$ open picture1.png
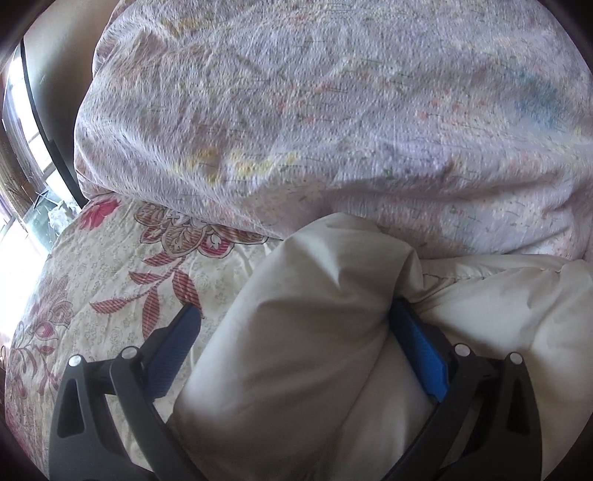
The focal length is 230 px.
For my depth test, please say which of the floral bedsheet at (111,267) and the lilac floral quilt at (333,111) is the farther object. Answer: the floral bedsheet
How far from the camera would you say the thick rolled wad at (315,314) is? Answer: 85mm
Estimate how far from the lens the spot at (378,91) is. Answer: 95mm
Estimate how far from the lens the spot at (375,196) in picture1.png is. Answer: 109mm
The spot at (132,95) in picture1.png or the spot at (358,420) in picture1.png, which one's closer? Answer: the spot at (358,420) in picture1.png
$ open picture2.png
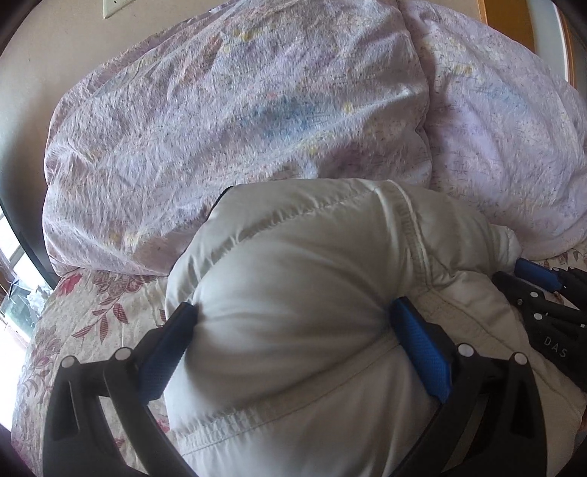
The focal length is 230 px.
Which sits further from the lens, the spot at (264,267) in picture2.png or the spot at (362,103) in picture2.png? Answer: the spot at (362,103) in picture2.png
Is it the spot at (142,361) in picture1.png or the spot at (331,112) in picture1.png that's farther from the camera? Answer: the spot at (331,112) in picture1.png
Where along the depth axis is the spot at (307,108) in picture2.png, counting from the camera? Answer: 174mm
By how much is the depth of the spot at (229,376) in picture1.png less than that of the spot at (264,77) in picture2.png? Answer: 100mm
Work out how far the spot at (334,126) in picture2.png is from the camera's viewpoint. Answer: 169mm
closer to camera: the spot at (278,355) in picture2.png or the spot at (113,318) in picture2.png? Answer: the spot at (278,355) in picture2.png
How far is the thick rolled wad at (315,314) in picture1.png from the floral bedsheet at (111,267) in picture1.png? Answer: 177mm
